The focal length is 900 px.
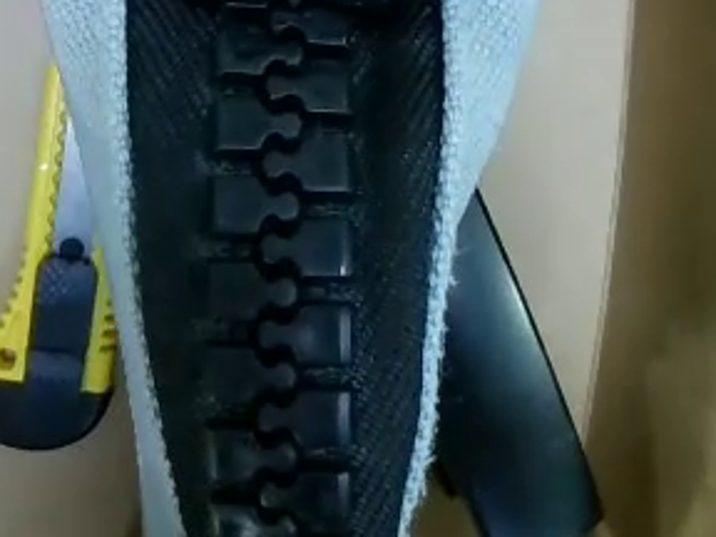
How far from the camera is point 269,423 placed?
8.3cm

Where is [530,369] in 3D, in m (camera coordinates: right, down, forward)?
(0.036, 0.021, 0.183)

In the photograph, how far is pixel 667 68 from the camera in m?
0.20

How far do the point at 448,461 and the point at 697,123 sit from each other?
9.2 centimetres

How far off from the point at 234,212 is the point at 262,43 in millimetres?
16

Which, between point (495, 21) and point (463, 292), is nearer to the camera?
point (495, 21)

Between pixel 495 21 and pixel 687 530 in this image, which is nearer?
pixel 495 21

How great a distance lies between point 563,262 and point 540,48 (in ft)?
0.18

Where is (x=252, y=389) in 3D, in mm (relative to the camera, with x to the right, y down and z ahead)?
(-10, 11, 82)

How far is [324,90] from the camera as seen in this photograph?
82 mm

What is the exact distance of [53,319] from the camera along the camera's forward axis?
0.20 meters

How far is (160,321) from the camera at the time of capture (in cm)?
8.3

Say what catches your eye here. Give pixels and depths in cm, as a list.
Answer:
- pouch (287,254): 8.1 cm
- knife (31,339): 20.6 cm

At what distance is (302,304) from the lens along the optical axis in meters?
0.08

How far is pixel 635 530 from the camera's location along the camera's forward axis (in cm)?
21.4

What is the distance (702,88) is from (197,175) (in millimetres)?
144

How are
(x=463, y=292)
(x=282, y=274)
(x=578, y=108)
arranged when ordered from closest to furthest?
(x=282, y=274)
(x=463, y=292)
(x=578, y=108)

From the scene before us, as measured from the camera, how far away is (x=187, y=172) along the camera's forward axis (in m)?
0.08
